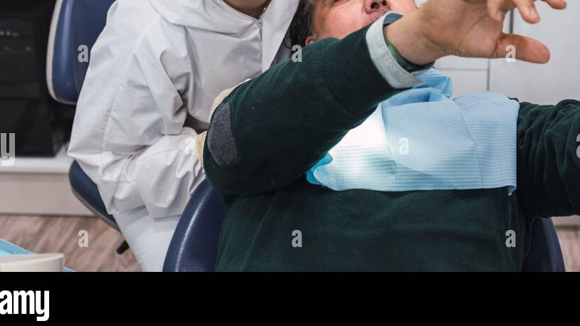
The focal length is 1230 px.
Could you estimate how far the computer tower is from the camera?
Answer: About 2.91 m from the camera.
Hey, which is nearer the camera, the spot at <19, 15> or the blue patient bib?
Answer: The blue patient bib.
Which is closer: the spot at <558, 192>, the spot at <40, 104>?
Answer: The spot at <558, 192> sits closer.
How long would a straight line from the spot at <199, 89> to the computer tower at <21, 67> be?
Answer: Roughly 0.94 m.
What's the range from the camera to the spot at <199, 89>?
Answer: Maybe 2.16 m.
